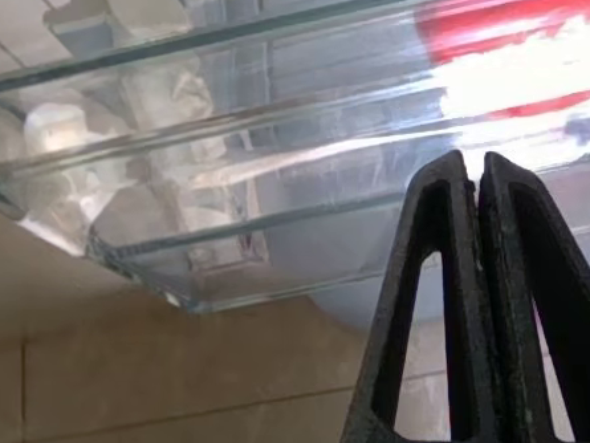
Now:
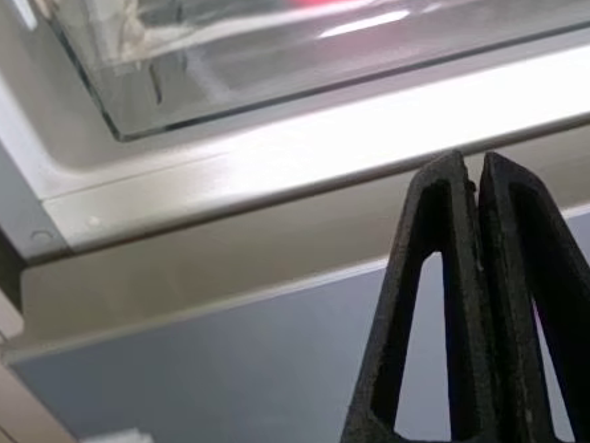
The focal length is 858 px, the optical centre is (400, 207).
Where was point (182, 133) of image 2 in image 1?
out of view
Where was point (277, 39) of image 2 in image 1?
out of view
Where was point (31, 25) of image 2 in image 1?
out of view
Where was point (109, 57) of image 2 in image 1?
out of view
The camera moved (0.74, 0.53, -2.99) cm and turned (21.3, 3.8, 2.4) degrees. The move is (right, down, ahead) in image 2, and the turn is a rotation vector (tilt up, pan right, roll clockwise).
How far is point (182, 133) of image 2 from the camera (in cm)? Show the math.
In image 1: out of view, so can't triangulate
Depth ≈ 48.4 cm
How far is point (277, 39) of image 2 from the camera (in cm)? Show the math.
In image 1: out of view, so can't triangulate
Depth ≈ 49.8 cm
